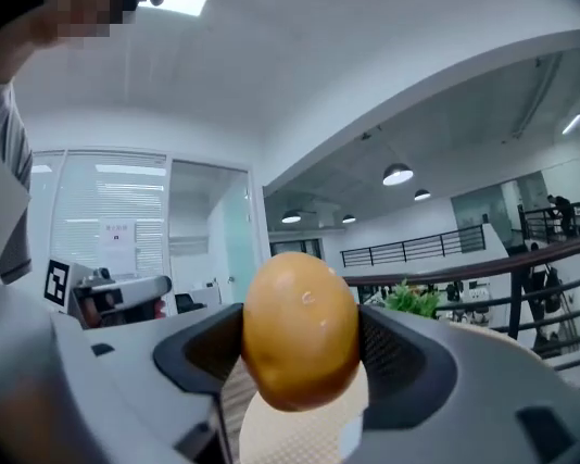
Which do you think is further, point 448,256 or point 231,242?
point 448,256

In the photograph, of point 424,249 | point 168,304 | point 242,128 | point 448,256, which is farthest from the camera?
point 424,249

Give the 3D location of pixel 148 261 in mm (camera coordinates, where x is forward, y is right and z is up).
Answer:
(1152, -1216, -255)

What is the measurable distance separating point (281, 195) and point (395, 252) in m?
5.105

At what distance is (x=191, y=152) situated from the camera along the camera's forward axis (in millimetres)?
1563

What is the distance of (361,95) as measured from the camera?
97.0 centimetres

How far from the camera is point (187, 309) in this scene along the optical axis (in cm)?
136.4

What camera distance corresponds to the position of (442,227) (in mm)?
4475

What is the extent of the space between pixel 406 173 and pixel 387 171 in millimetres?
309

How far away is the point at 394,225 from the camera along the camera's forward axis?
19.229 feet

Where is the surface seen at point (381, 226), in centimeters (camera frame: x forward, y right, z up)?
(625.4, 383.8, 21.9)

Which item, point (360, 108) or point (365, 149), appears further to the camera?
point (365, 149)

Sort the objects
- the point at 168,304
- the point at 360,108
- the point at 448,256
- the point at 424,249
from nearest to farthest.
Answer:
the point at 360,108 < the point at 168,304 < the point at 448,256 < the point at 424,249

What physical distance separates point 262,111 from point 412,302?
2823 millimetres

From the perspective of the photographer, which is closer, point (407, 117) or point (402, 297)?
point (402, 297)

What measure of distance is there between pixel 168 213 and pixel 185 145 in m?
0.821

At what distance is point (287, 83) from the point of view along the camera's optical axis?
5.478 feet

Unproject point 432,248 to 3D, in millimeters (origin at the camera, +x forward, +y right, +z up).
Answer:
(4887, 5339, -639)

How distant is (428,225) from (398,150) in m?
3.149

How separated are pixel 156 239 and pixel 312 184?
4.880 metres

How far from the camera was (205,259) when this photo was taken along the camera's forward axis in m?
1.698

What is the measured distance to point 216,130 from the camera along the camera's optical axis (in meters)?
1.773

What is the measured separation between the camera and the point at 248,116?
206.6cm
